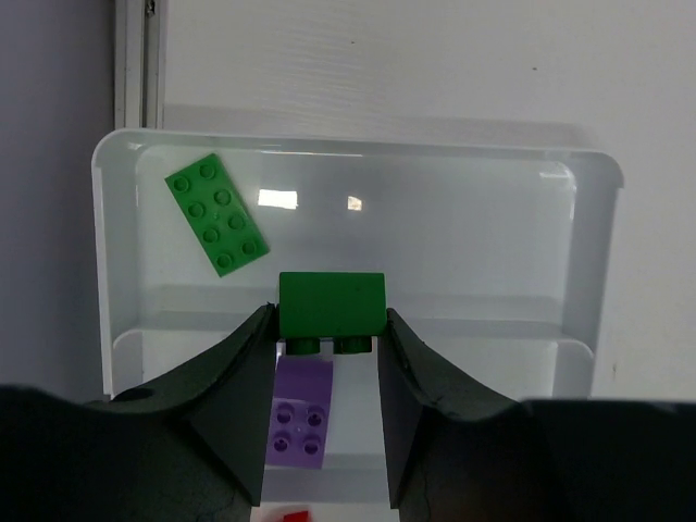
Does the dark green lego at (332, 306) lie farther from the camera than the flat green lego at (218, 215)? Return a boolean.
false
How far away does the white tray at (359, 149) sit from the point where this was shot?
24.5 cm
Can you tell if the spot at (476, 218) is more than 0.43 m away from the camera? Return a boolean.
false
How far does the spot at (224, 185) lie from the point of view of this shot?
23.8 cm
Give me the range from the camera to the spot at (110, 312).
21.5 cm
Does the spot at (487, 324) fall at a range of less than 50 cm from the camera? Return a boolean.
true
